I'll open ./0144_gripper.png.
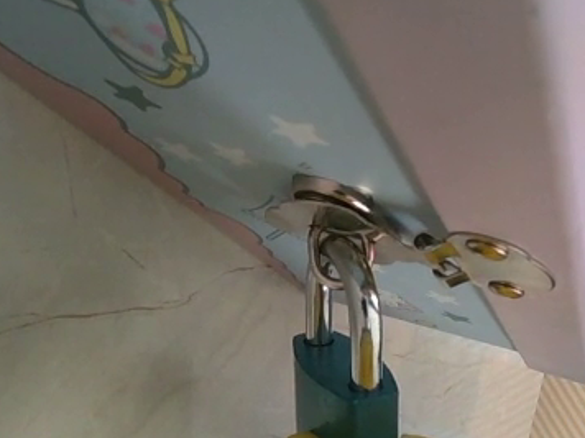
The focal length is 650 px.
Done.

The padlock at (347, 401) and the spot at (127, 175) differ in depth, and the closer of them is the padlock at (347, 401).
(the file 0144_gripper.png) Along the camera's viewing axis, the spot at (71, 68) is 7.9cm out.
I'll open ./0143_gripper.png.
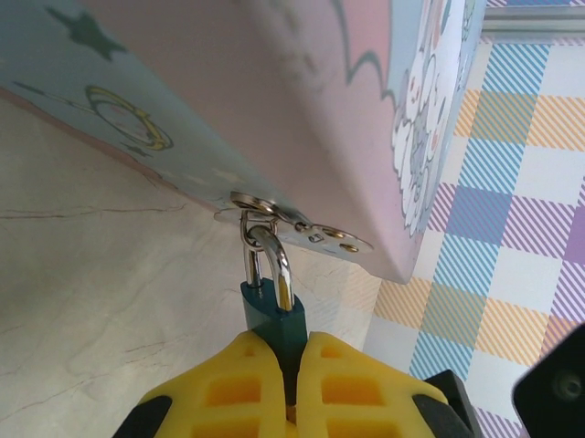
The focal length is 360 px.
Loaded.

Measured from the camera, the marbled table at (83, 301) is 9.8cm away.
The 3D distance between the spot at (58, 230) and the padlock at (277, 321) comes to 5.8cm.
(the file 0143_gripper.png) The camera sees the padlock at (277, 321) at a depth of 8.0cm.
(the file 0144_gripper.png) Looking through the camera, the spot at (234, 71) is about 6.3cm away.
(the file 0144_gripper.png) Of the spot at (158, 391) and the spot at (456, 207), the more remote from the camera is the spot at (158, 391).
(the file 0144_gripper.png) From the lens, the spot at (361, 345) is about 8.5cm away.
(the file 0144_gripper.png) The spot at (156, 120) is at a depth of 8.5cm.
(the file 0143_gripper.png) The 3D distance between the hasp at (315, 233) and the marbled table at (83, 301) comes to 6.7cm.
